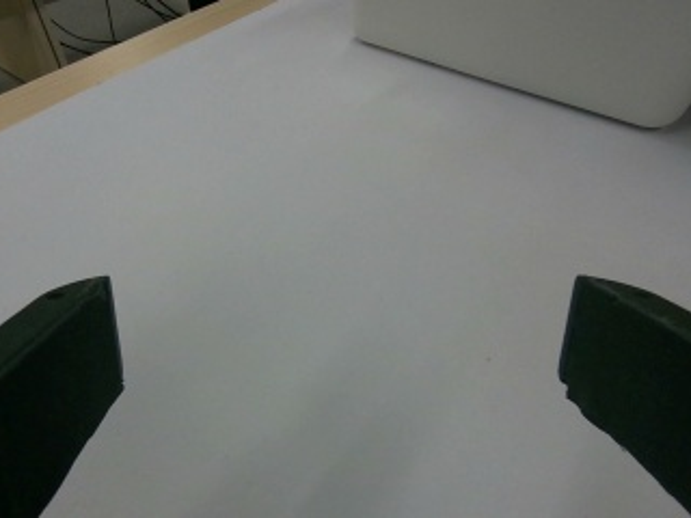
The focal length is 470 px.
what's the real distance the point at column 9, row 46 to the point at column 178, row 139
I need it in cm.

175.4 centimeters

what's the real distance the point at column 132, row 342 to the point at column 210, row 447
I need it in cm.

6.5 centimeters

what's the real distance the point at column 301, row 357 to the point at column 126, row 335
I need it in cm.

8.3 centimeters

The point at column 126, row 335: more than 50 centimeters from the lens or not?

Nope

Compare the point at column 9, row 46 with the point at column 277, row 305: which one is closer to the camera?

The point at column 277, row 305

How far is the point at column 178, row 139 from where the picture was taken? I need it in cm.

31.9 centimeters

quick check: the point at column 210, row 447 or the point at column 132, row 342 closer to cam?

The point at column 210, row 447

